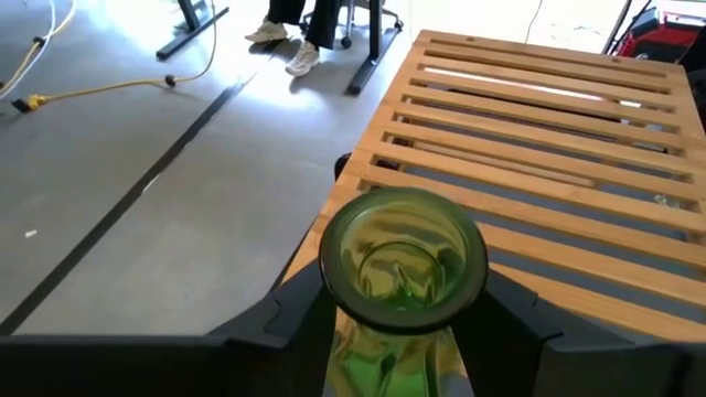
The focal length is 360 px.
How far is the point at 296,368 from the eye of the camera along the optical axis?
61mm

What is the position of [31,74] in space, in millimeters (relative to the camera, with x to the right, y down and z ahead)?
(-2140, -843, 2331)

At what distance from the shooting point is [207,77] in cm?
221.0

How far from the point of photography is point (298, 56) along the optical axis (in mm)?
2208

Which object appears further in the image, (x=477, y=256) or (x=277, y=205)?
(x=277, y=205)

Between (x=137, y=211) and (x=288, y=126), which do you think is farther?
(x=288, y=126)

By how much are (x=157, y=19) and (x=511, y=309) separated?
136.35 inches

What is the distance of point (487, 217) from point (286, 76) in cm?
214.4

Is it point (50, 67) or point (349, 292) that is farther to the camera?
point (50, 67)

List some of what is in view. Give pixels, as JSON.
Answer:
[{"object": "green bottle-necked glass vase", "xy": [403, 265]}]

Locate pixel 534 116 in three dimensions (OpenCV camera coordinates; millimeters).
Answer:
(147, -71, 293)

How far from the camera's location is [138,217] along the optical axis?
5.045ft

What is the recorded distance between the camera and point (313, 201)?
5.079ft

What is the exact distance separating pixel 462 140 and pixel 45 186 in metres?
2.100

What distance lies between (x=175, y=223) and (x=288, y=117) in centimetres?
79.4

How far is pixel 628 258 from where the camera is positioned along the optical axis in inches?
8.52

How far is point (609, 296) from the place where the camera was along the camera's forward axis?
0.674 ft

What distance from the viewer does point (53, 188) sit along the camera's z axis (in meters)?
1.675
